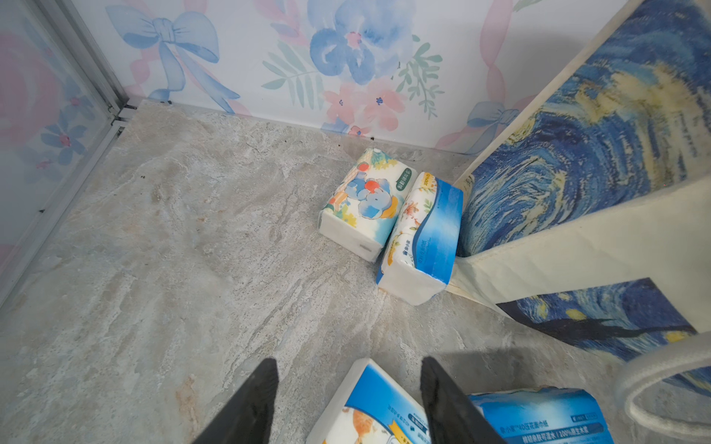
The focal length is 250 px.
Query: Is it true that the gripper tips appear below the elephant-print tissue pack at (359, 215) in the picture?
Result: Yes.
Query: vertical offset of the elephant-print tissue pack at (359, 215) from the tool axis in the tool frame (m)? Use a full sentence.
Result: The up/down offset of the elephant-print tissue pack at (359, 215) from the tool axis, in the tool frame, is 0.043 m down.
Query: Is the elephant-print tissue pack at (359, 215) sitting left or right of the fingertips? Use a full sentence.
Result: To bring the tool in line with the elephant-print tissue pack at (359, 215), nudge it right.
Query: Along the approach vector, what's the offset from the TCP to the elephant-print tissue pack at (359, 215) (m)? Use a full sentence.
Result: The fingertips would draw even with the elephant-print tissue pack at (359, 215) after a forward move of 0.226 m.
